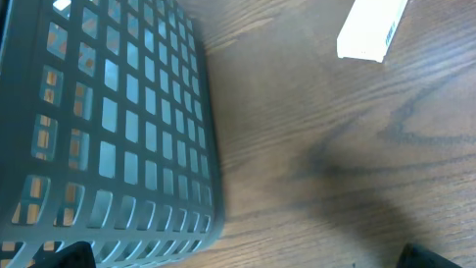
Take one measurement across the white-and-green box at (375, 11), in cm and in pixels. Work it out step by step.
Real size ≈ 5.3 cm
Edges: (354, 2), (399, 21)
Size in pixels = sqrt((399 - 354)^2 + (21 - 2)^2) = 49 px
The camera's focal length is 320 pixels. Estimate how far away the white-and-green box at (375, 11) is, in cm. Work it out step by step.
Depth = focal length * real size / size in pixels = 320 * 5.3 / 49 = 34.6 cm
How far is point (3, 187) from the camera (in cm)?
14.2
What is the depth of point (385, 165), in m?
0.305
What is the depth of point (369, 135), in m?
0.320
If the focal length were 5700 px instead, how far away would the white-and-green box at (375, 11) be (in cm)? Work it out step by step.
Depth = focal length * real size / size in pixels = 5700 * 5.3 / 49 = 616.5 cm
